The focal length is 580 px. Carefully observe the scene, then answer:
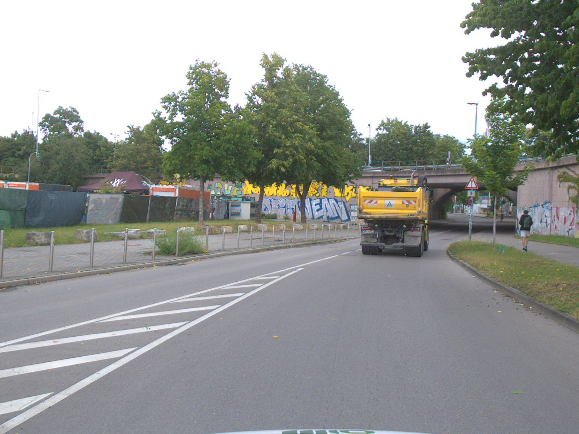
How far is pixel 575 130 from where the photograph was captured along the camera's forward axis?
39.2 ft

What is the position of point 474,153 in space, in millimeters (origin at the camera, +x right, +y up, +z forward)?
(8229, 2708, 25793)

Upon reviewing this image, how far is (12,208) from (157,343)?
23.6 metres

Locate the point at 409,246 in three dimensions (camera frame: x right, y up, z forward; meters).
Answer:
(4.80, -1.14, 23.31)

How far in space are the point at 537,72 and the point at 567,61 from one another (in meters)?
1.40

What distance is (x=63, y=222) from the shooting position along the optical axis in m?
30.6

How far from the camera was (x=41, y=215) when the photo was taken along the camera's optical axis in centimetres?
2916

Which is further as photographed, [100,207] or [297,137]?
[297,137]

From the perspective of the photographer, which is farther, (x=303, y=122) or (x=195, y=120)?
(x=303, y=122)

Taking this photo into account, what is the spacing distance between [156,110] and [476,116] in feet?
62.0

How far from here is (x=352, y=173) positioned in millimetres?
51225

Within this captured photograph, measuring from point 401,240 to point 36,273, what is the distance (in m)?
14.8

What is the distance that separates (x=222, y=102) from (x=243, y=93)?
6.83 m

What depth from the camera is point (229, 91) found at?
3631 cm

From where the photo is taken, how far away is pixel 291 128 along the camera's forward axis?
147 ft

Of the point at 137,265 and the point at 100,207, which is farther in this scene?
the point at 100,207

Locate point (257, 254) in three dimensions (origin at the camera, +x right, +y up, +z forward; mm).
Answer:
(-1253, -1381, 22886)

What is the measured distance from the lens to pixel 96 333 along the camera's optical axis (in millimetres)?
7308

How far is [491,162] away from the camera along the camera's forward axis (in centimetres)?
2529

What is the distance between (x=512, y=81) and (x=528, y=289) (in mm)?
4093

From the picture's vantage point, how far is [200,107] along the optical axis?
34159 millimetres

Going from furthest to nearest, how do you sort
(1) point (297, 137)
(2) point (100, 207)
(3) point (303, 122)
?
(3) point (303, 122) → (1) point (297, 137) → (2) point (100, 207)

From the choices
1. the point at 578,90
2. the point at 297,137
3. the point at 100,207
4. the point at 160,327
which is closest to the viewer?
the point at 160,327
